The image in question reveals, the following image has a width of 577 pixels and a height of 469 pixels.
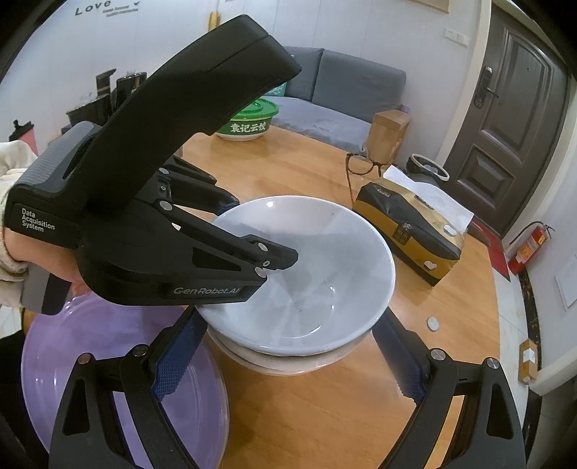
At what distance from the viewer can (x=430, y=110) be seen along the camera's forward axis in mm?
1047

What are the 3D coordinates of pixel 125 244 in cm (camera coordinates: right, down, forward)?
(-5.1, -0.1, 5.7)

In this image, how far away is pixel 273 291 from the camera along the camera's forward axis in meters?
0.150

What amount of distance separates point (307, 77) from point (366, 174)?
4.378 feet

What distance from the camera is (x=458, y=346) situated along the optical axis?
189 millimetres

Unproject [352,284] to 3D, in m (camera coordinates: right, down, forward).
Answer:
(0.042, 0.025, 0.137)

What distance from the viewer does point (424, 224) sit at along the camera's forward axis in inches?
9.10

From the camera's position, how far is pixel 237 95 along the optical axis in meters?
0.052

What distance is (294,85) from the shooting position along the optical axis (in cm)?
132.3

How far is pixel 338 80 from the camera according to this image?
3.805 ft

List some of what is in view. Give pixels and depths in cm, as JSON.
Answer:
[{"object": "small white disc", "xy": [432, 323], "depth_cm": 20.9}, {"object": "purple plate", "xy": [111, 330], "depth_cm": 14.4}, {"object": "wooden table", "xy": [324, 415], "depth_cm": 13.9}]

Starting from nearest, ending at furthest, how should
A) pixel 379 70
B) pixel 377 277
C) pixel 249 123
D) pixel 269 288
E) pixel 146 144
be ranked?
pixel 146 144 → pixel 377 277 → pixel 269 288 → pixel 249 123 → pixel 379 70

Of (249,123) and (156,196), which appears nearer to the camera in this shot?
(156,196)

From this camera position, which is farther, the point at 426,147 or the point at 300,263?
the point at 426,147

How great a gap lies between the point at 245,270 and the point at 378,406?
0.170 meters

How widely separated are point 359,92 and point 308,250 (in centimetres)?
147.4

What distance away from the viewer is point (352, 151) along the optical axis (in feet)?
2.831

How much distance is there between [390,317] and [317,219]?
3.53 inches
